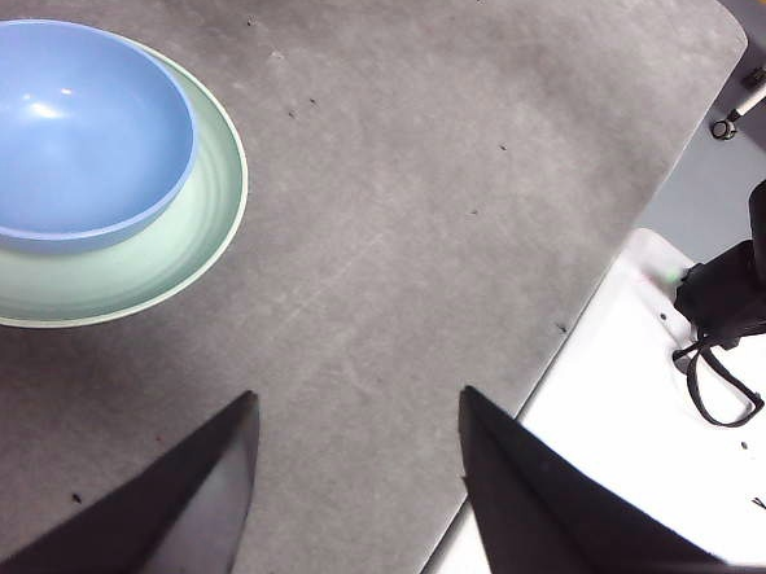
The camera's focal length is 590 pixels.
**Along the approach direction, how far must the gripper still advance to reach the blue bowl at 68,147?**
8.5 in or so.

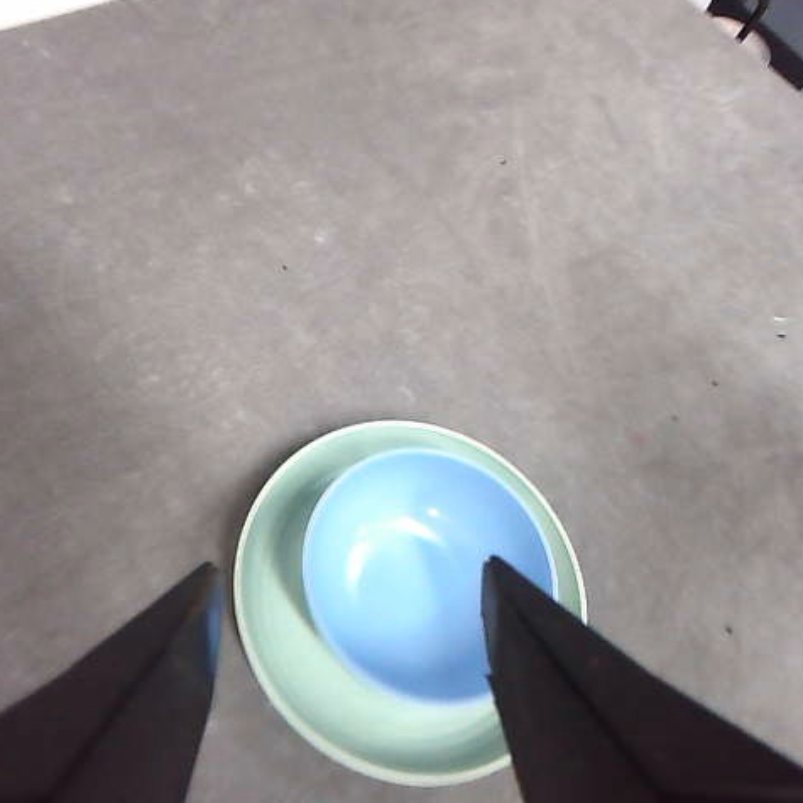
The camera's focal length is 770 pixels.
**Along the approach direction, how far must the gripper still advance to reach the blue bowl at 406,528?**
11.6 in or so.

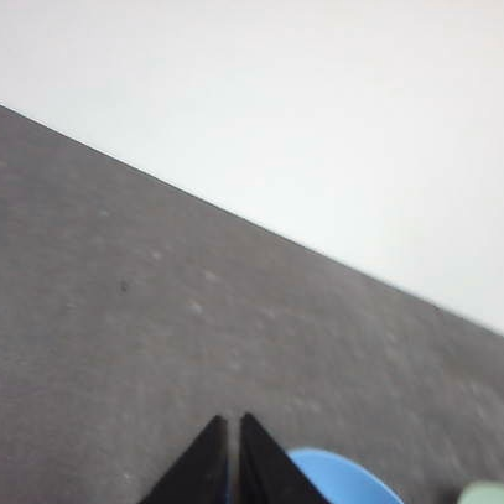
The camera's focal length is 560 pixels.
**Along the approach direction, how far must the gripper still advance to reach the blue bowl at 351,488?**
8.8 in or so.

